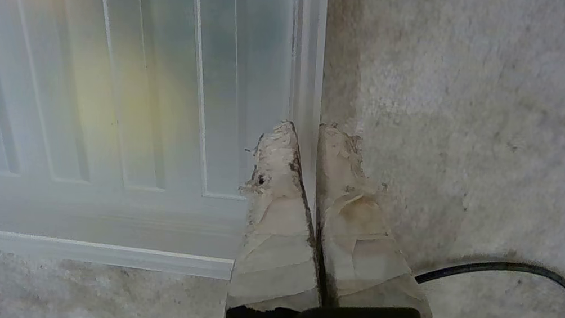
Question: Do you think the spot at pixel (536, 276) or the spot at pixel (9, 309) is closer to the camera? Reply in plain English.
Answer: The nearer one is the spot at pixel (536, 276).

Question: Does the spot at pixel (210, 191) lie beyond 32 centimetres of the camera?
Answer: no

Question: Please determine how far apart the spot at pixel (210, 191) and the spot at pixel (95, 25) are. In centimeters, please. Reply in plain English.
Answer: 12.3 centimetres or so.

